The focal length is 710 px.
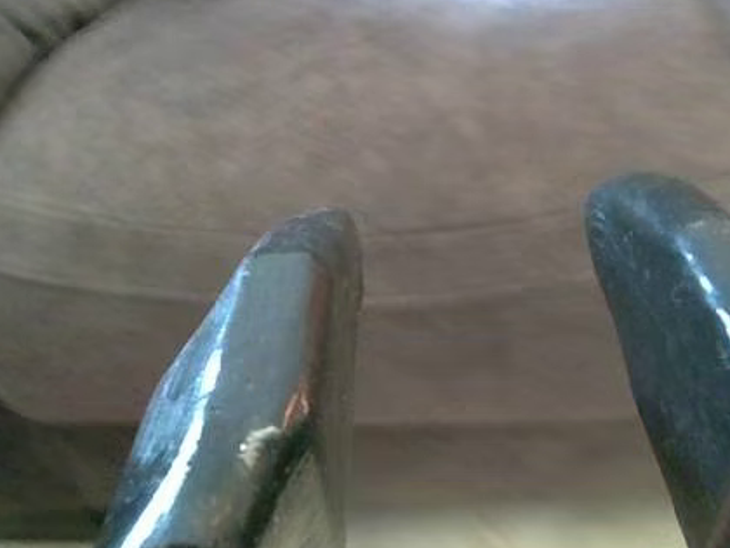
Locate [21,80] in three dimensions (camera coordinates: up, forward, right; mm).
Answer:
(123, 453, -218)

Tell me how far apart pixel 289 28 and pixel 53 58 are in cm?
16.1

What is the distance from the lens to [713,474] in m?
0.065

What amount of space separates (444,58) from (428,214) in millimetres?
107

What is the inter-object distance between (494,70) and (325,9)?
0.137 meters

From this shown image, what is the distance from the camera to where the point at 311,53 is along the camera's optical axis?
439 mm

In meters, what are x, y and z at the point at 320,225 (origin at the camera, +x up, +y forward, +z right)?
(0.006, 0.082, -0.005)

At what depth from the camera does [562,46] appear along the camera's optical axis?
0.429 m

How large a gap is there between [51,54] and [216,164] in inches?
6.82

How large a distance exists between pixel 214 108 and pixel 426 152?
0.425 feet

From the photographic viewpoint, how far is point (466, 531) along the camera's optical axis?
67.2 centimetres

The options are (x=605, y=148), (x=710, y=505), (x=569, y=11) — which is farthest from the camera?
(x=569, y=11)

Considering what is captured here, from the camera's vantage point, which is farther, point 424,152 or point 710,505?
point 424,152

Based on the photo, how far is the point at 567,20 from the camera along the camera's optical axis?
0.450 metres

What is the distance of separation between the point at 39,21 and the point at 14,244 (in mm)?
172

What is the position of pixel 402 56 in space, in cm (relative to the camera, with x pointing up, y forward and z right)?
(13.6, 42.9, 2.3)

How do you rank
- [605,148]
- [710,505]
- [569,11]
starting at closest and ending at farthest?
[710,505] < [605,148] < [569,11]

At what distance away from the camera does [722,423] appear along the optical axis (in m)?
0.062

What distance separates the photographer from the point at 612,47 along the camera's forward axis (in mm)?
428

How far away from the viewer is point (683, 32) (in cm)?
44.8

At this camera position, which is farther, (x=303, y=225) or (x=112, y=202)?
(x=112, y=202)

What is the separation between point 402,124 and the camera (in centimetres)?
40.0

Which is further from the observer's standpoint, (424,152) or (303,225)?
(424,152)
